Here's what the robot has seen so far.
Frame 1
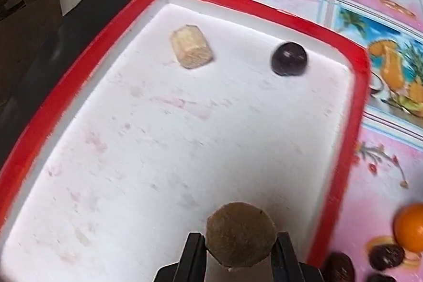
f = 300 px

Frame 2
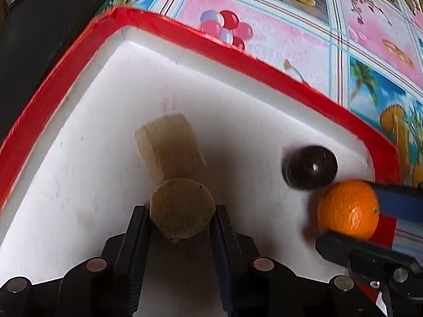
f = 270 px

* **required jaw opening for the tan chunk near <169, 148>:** 2.5 centimetres
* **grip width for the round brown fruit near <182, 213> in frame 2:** 2.6 centimetres
